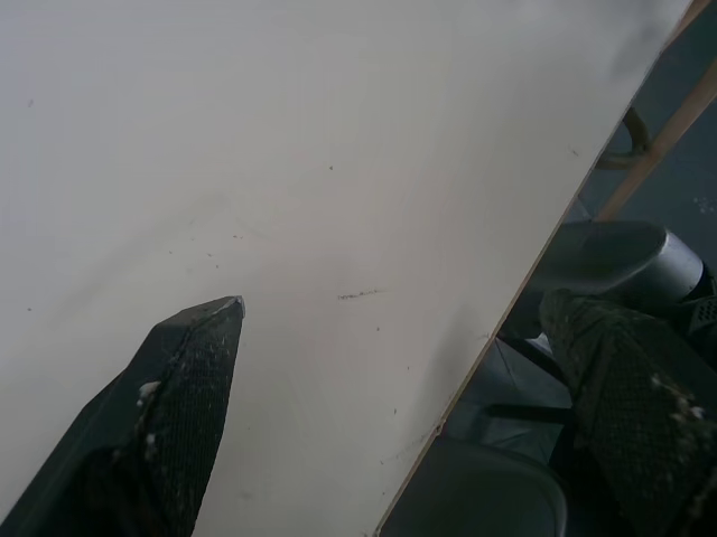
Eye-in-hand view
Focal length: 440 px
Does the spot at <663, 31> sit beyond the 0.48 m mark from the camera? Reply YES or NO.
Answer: NO
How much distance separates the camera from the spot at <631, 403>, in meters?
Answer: 0.070 m
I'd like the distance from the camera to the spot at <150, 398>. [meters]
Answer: 0.062 m
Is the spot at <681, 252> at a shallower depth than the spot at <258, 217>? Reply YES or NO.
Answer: NO
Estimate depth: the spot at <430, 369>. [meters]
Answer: 0.138 m
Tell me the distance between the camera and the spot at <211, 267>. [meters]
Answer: 0.135 m
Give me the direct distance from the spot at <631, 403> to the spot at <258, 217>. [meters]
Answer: 0.115 m
